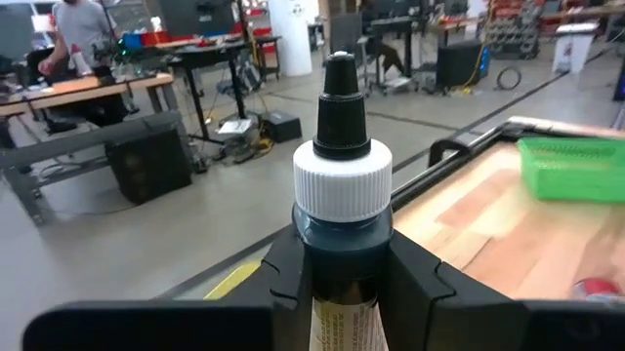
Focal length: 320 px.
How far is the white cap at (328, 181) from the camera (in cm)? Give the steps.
Real size ≈ 2.5 cm
Endpoints: (295, 182), (390, 180)
Apparent size = sqrt((390 - 295)^2 + (182 - 180)^2) = 95 px
Distance from the camera = focal length * real size / apparent size = 320 * 2.5 / 95 = 8.4 cm
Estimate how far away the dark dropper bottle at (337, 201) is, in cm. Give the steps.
Real size ≈ 2.5 cm
Endpoints: (296, 201), (389, 201)
Apparent size = 389 - 296 = 93 px
Distance from the camera = focal length * real size / apparent size = 320 * 2.5 / 93 = 8.6 cm
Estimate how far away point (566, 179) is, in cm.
44.1
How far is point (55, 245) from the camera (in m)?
2.030
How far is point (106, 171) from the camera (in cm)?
301.7
